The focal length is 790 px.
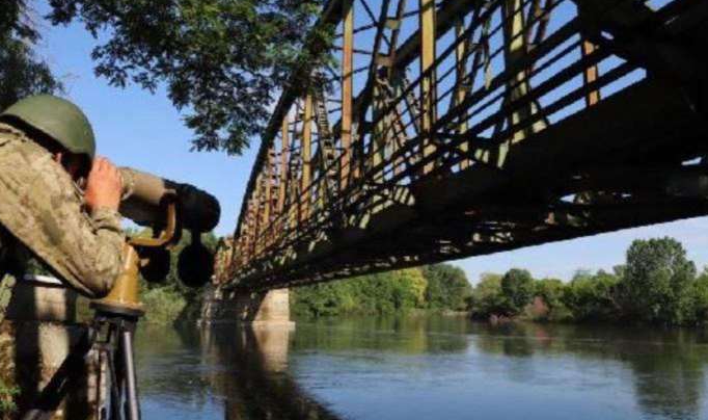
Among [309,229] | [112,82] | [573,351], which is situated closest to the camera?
[112,82]

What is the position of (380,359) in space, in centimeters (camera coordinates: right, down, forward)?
(114, 643, 3415)

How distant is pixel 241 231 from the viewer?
5692 cm

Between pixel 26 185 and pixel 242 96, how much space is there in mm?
7334

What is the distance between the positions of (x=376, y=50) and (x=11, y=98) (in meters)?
7.57

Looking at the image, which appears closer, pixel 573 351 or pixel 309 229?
pixel 309 229

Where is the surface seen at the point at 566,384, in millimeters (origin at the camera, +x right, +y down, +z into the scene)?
(6751, 5530, 25244)

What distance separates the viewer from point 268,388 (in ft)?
77.4

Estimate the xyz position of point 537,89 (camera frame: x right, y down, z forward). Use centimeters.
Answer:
(160, -105, 691)

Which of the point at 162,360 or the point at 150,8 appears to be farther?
the point at 162,360

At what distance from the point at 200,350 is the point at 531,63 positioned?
1282 inches

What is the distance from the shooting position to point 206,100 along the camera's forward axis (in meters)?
9.43

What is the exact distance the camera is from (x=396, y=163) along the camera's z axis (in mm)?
12278

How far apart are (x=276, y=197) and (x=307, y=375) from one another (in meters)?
14.0

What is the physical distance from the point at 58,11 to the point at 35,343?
4.62m

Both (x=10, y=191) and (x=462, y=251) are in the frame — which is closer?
(x=10, y=191)

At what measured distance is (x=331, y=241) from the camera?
59.3 ft

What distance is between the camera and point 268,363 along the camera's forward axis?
3128 cm

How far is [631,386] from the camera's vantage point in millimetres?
25017

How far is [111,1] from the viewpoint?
7.61 metres

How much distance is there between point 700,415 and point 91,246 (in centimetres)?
2015

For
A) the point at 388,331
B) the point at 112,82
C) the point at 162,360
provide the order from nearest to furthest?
the point at 112,82 → the point at 162,360 → the point at 388,331

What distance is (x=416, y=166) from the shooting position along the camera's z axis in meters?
10.6
